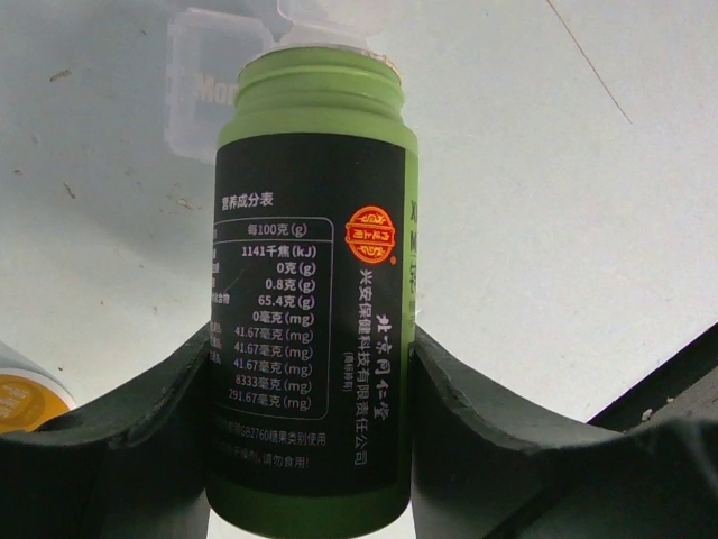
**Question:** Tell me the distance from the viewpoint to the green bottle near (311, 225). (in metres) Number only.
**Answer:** 0.096

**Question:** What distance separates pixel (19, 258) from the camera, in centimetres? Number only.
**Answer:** 16.5

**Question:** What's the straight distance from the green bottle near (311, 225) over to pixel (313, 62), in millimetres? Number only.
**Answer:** 35

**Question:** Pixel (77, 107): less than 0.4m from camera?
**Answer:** yes

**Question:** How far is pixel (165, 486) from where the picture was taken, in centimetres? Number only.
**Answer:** 7.9

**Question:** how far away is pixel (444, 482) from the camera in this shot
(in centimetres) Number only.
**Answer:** 9.4

